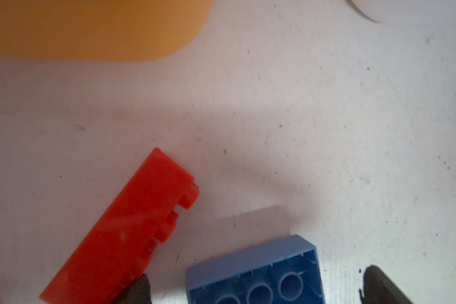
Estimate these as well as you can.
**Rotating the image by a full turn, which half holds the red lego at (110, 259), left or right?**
left

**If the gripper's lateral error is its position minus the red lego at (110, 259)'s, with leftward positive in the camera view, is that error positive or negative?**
negative

